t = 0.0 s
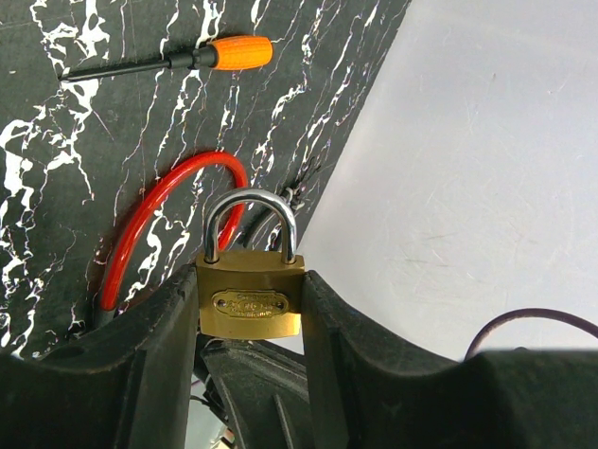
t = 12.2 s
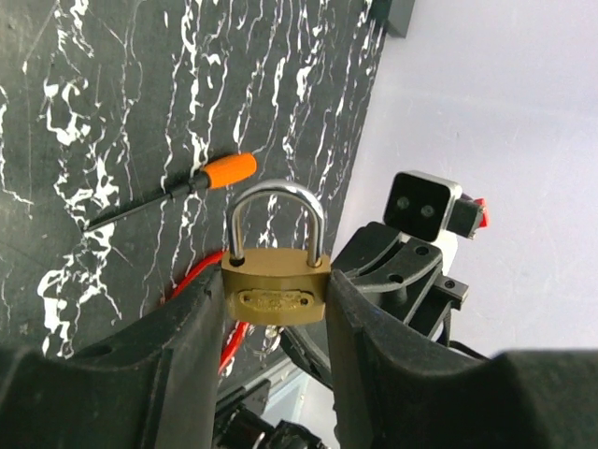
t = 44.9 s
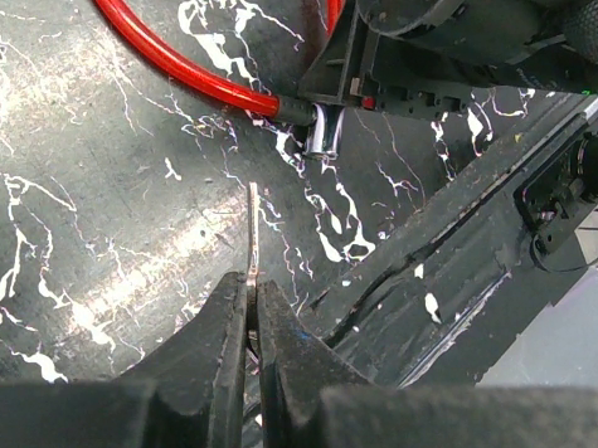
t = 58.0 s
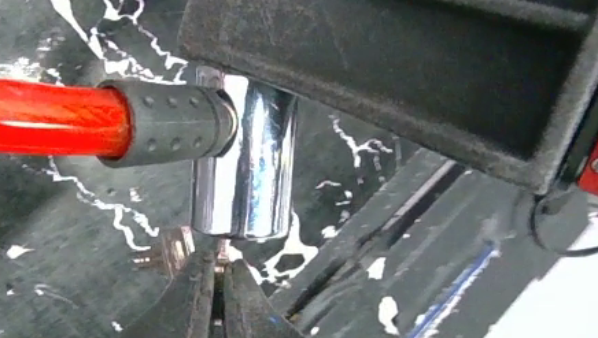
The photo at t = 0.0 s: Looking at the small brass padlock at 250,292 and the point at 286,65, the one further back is the point at 286,65.
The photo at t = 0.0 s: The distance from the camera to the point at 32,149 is 10 in.
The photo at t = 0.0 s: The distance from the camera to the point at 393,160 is 27 in.
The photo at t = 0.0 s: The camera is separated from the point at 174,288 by 4 in.
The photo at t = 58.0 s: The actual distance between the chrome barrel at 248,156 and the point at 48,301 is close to 4 in.
